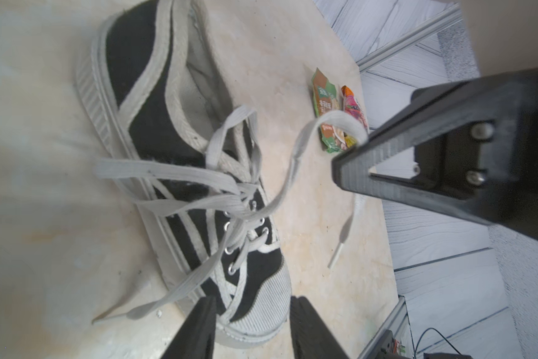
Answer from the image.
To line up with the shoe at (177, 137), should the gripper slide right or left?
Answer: Left.
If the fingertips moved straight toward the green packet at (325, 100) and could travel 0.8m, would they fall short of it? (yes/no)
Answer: No.
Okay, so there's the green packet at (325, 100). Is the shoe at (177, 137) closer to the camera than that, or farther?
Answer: Closer.
